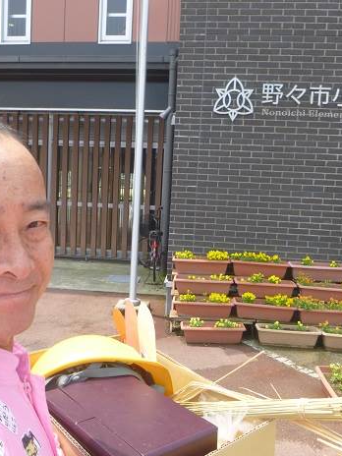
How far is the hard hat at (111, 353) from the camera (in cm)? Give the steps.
Edge pixels: (31, 356), (170, 373)
Real size ≈ 27.6 cm
Size in the image = √((170 - 31)² + (373 - 356)²) = 140 px
Focal length ≈ 490 px
Distance = focal length × real size / size in the image = 490 × 27.6 / 140 = 96.6 cm
